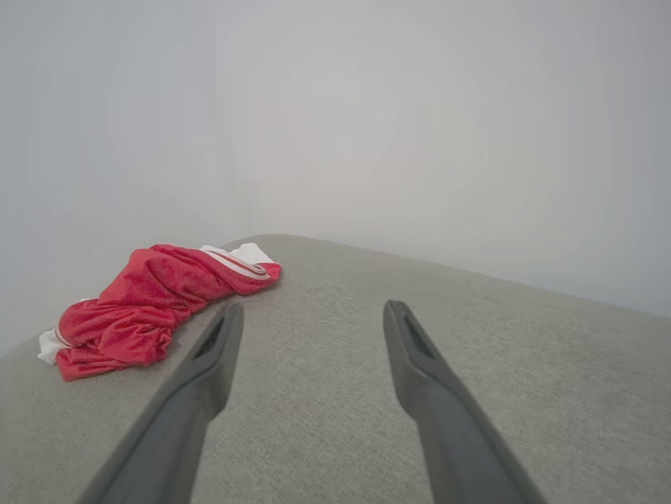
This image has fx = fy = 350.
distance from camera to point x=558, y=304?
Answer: approx. 34.1 centimeters
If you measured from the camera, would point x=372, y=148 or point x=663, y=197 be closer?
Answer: point x=663, y=197
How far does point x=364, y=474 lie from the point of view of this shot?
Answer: approx. 20.2 centimeters
